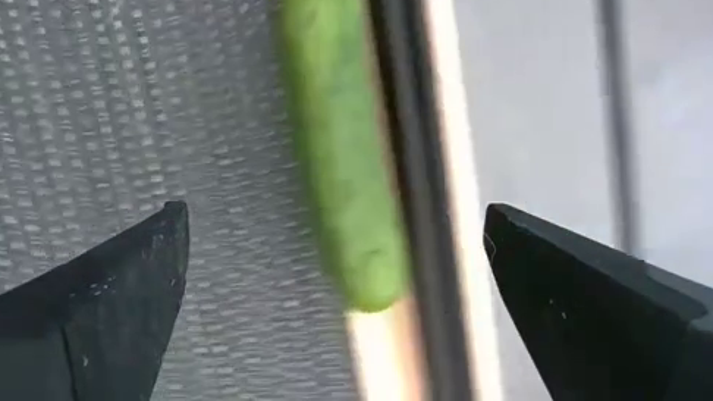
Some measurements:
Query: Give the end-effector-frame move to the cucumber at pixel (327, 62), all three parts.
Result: Left 0.000m; up 0.019m; forward 0.086m
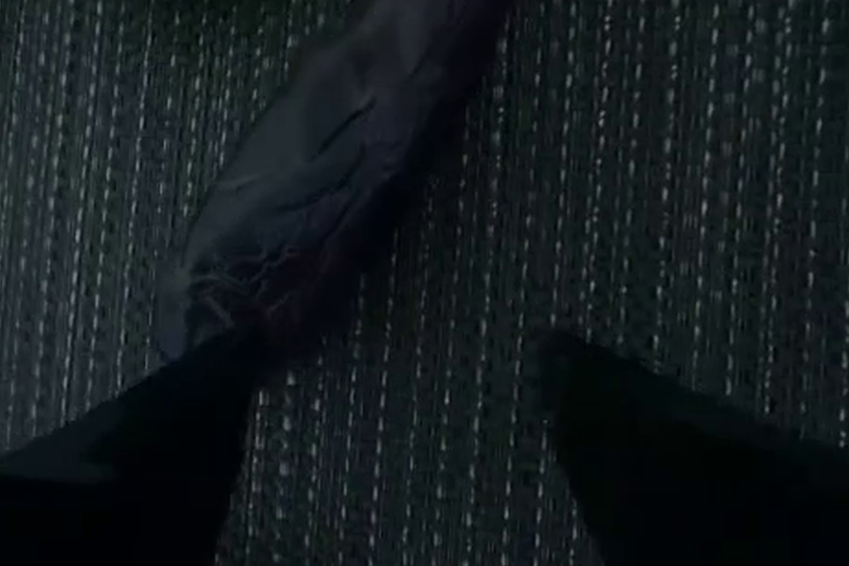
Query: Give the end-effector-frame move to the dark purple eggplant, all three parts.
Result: Left 0.015m; up 0.034m; forward 0.011m
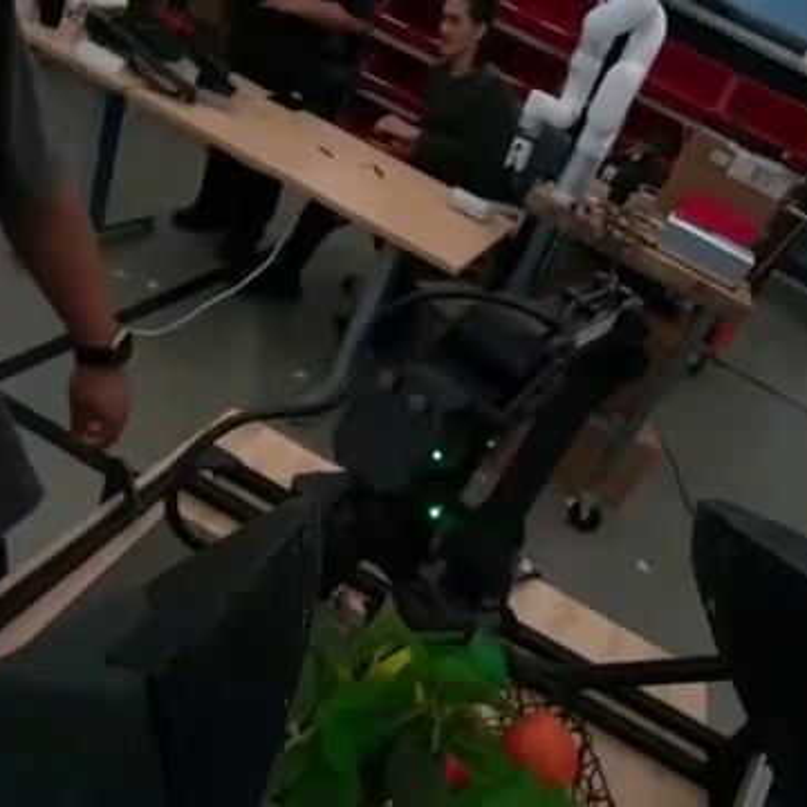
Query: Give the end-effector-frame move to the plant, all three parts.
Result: Left 0.031m; down 0.139m; forward 0.125m
